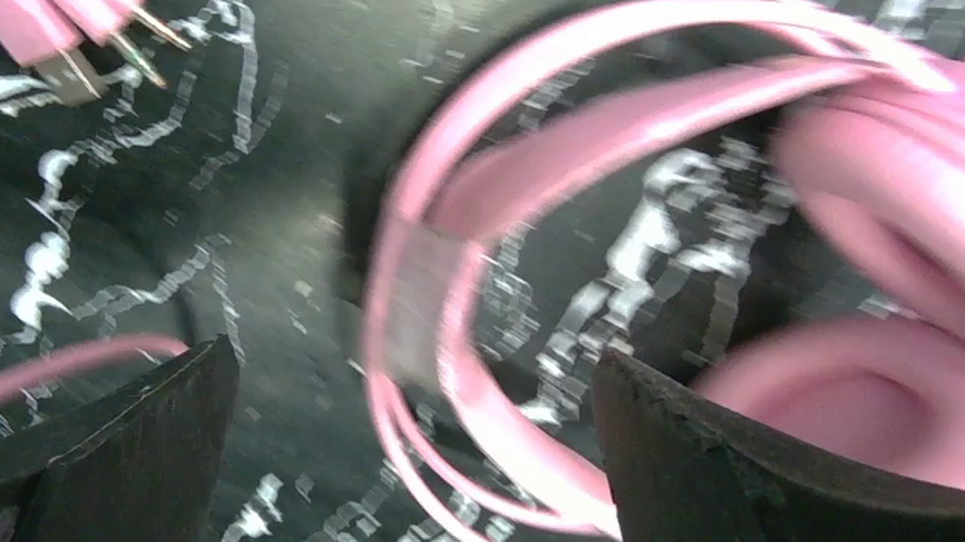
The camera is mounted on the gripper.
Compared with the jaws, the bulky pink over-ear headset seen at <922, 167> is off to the right.
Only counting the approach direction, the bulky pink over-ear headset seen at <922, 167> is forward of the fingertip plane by 5.0 centimeters.
